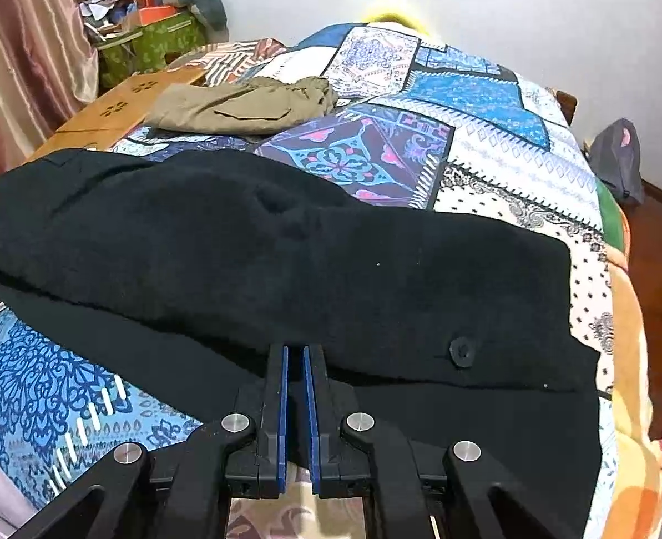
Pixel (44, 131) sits 110.4 centimetres from the camera.
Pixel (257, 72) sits 67.0 centimetres from the camera.
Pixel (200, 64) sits 91.7 centimetres from the camera.
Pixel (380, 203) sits 30.6 centimetres from the camera.
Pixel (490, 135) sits 39.8 centimetres from the camera.
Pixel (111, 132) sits 60.5 centimetres from the camera.
